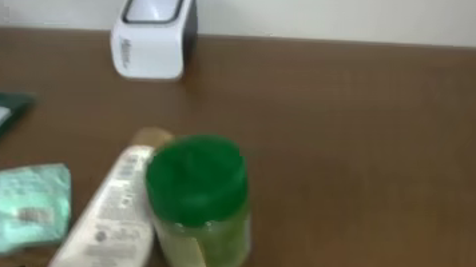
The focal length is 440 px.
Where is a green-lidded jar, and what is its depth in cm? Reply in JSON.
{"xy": [195, 179], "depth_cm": 27.2}
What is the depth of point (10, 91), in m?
0.55
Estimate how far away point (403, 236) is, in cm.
33.2
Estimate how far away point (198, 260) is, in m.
0.29
